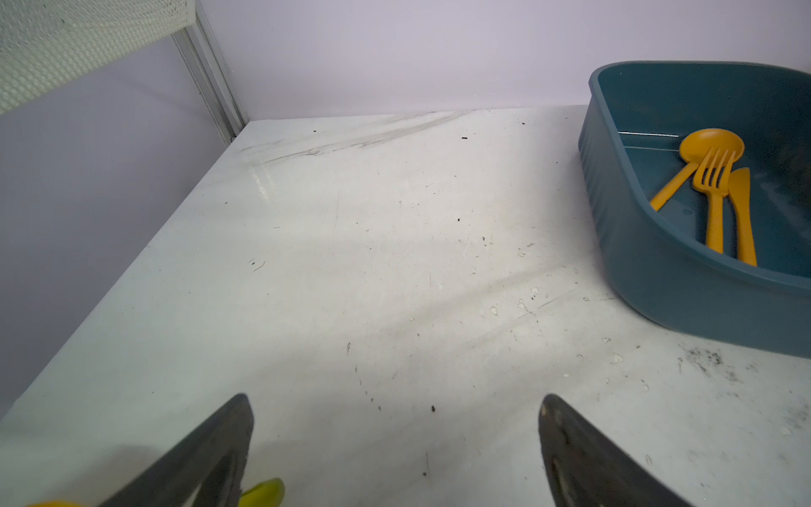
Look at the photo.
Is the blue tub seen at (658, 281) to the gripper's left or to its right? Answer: right
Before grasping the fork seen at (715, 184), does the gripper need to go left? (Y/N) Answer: N
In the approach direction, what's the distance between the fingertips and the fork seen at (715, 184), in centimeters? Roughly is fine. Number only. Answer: 17
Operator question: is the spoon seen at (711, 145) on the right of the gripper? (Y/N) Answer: Y
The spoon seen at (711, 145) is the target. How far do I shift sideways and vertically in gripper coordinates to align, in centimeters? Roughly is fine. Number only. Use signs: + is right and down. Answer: [29, -5]
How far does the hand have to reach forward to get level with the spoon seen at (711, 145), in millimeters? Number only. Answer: 207
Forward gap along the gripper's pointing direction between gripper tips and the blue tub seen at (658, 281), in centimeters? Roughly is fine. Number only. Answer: 6
